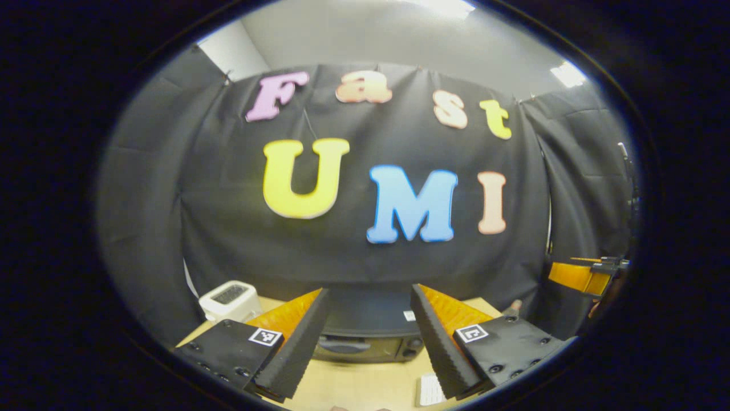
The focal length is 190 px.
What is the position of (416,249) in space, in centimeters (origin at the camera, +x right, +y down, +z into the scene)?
(13.7, 12.6, 47.2)

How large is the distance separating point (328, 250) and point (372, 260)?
120 millimetres

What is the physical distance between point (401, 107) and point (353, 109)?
14.0 cm

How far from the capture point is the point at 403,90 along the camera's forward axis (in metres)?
0.448

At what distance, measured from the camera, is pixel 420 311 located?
0.328 feet

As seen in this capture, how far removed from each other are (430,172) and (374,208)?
186 mm

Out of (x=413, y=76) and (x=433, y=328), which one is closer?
(x=433, y=328)

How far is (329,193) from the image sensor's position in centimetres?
45.6

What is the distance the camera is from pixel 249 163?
1.491ft

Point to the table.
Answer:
[365, 385]

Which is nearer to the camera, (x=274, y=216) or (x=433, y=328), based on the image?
(x=433, y=328)

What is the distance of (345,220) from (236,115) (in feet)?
1.913

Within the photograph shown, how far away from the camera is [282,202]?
0.458 meters

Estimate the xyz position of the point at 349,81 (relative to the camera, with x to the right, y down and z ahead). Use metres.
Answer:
(-0.052, -0.462, 0.445)

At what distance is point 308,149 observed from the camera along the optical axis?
458 millimetres

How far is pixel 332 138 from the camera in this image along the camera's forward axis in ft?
1.493

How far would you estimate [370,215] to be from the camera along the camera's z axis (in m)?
0.461
